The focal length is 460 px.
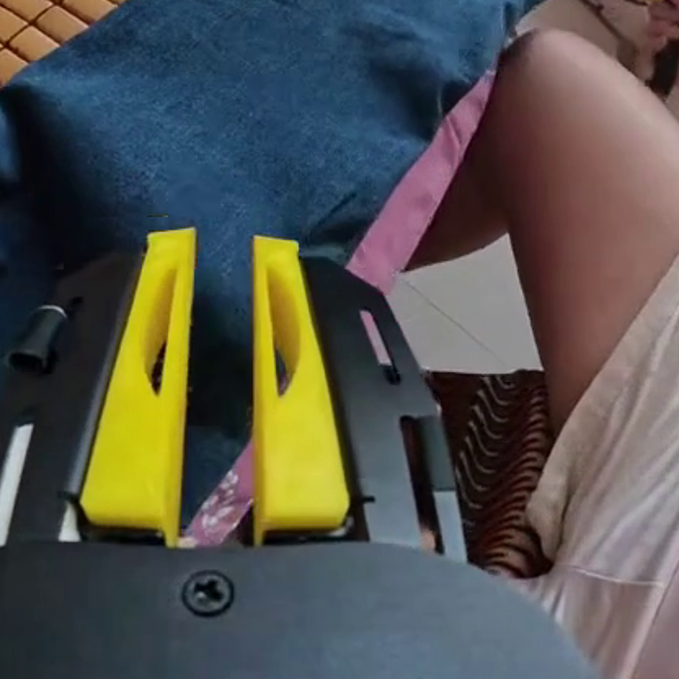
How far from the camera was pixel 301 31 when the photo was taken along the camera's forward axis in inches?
10.38

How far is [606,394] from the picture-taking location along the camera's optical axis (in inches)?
11.56

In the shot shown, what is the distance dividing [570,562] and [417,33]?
382 mm

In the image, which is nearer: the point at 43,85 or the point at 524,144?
the point at 43,85

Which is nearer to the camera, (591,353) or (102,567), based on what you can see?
(102,567)

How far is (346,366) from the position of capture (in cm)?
8.9

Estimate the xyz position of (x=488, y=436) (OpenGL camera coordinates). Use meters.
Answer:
(0.128, -0.084, -0.391)

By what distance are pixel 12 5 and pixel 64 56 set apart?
0.090m

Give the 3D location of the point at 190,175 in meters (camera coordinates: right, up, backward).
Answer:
(-0.078, 0.087, -0.225)

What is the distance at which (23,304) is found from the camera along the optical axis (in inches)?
7.61

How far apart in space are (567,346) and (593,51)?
0.281m

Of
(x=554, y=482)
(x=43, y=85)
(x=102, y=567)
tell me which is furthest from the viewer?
(x=554, y=482)

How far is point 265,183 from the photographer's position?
9.60 inches

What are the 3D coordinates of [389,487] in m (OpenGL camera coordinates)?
(0.008, -0.024, -0.074)

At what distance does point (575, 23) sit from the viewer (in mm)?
1398

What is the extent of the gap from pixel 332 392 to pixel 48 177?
204 millimetres

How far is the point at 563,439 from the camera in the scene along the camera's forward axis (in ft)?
1.014

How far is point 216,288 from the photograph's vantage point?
22.5 cm

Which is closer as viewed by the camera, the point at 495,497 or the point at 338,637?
the point at 338,637

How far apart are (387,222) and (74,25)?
0.256 meters

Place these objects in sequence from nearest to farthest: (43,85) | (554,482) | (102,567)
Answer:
(102,567) → (43,85) → (554,482)

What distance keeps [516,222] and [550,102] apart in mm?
110

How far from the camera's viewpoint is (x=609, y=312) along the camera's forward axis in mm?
306
